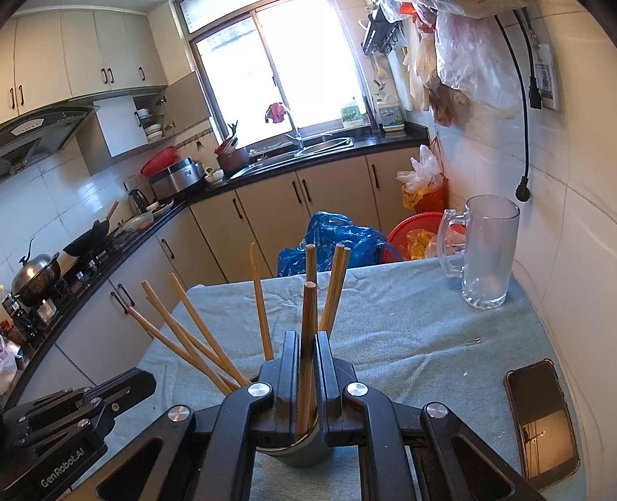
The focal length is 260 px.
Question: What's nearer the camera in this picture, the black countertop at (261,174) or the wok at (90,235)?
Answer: the wok

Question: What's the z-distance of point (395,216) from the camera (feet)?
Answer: roughly 4.4 ft

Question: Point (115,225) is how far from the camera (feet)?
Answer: roughly 4.5 ft

